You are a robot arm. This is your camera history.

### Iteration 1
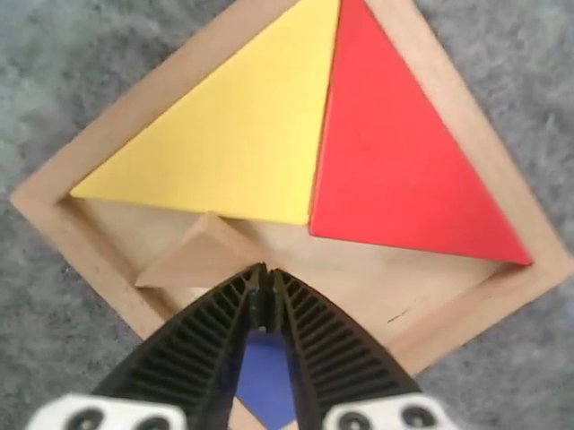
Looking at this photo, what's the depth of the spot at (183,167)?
Seen from the camera, the spot at (183,167) lies at a depth of 0.117m.

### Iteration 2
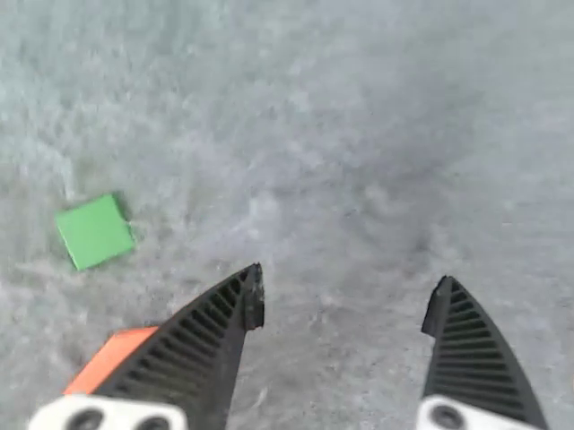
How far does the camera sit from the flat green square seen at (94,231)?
In this image, the depth of the flat green square seen at (94,231) is roughly 0.250m.
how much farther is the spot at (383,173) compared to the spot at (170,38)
How much farther the spot at (383,173) is than the spot at (170,38) from the camera: 0.041m.
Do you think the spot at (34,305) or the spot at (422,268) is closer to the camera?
For the spot at (34,305) versus the spot at (422,268), closer to the camera is the spot at (34,305).
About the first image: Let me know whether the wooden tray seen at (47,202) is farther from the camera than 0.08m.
Yes.

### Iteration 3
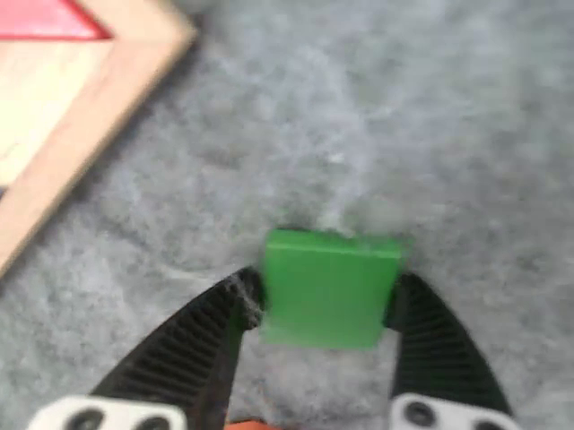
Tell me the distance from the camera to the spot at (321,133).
The distance from the camera to the spot at (321,133) is 0.097m.
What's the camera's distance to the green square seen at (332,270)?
The picture puts the green square seen at (332,270) at a depth of 0.109m.
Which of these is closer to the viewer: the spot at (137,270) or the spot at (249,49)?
Between the spot at (137,270) and the spot at (249,49), the lens is nearest to the spot at (249,49).
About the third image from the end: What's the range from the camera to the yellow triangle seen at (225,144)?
Along the camera's viewing axis, the yellow triangle seen at (225,144) is 0.116m out.
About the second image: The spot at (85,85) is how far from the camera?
Along the camera's viewing axis, the spot at (85,85) is 0.244m out.
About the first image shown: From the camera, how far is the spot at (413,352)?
By my estimate, the spot at (413,352) is 0.134m from the camera.
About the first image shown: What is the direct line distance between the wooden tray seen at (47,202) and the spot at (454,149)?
The 3D distance between the wooden tray seen at (47,202) and the spot at (454,149) comes to 0.121m.
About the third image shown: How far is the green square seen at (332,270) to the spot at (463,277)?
The Euclidean distance from the green square seen at (332,270) to the spot at (463,277) measures 0.038m.
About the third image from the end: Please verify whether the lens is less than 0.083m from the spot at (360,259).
No.
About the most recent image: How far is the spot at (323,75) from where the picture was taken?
The spot at (323,75) lies at roughly 0.091m from the camera.
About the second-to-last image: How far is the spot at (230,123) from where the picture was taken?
The spot at (230,123) appears at a camera distance of 0.266m.
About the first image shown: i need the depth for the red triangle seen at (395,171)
The camera's distance to the red triangle seen at (395,171) comes out to 0.121m.
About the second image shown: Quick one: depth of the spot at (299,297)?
Measured from the camera, the spot at (299,297) is 0.284m away.
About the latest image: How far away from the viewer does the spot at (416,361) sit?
The picture puts the spot at (416,361) at a depth of 0.089m.
